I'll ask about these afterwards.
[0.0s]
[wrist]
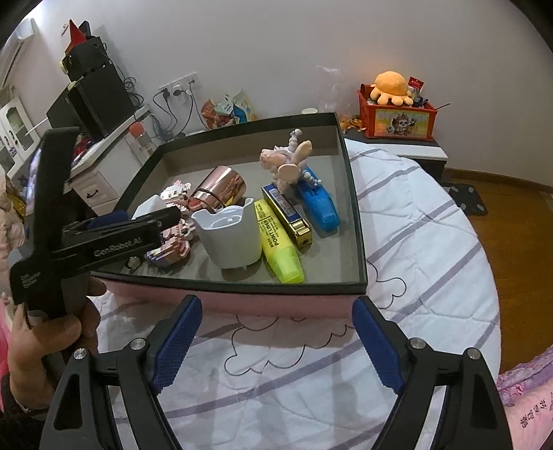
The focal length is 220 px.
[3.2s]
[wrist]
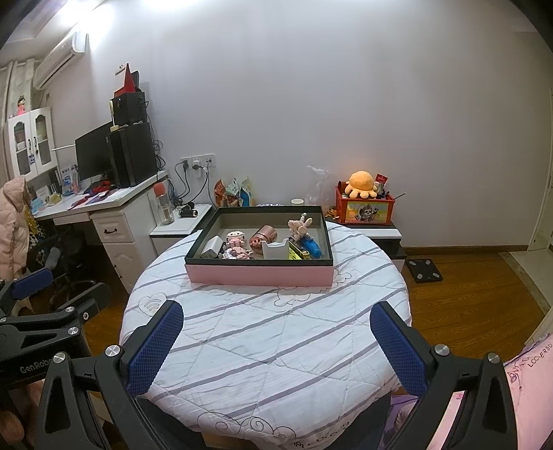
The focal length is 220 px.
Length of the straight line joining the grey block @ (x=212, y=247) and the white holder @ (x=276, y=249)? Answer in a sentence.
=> I'd say 143 mm.
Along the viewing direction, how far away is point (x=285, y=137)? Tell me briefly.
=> 1286 mm, roughly.
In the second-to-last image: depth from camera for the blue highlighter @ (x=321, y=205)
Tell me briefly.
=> Around 211 mm.
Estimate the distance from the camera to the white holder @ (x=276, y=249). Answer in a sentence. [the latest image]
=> The camera is 436 mm from the white holder @ (x=276, y=249).
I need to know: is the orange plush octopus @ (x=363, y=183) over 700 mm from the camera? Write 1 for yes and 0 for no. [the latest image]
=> 1
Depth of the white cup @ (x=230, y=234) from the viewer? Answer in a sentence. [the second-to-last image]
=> It's 175 mm away.
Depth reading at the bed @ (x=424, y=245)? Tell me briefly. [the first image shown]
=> 177 mm, roughly.
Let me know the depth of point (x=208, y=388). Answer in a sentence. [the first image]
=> The camera is 139 mm from point (x=208, y=388).
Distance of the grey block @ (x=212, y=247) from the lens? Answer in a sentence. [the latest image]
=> The grey block @ (x=212, y=247) sits about 472 mm away.
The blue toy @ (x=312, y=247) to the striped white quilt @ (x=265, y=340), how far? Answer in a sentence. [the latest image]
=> It comes to 238 mm.
